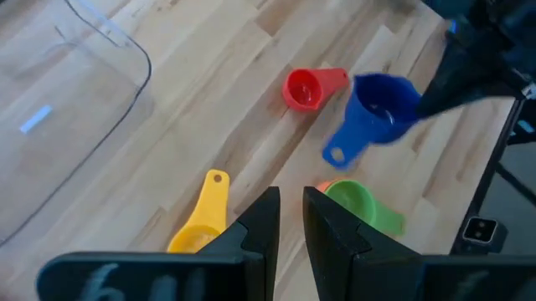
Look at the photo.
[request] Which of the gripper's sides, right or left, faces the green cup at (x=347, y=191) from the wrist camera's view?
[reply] right
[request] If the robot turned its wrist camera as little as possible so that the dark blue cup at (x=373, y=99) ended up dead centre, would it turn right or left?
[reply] right
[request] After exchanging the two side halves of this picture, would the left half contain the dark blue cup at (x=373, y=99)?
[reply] yes
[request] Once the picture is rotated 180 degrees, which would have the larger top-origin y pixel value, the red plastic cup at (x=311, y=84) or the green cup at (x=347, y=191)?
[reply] the red plastic cup
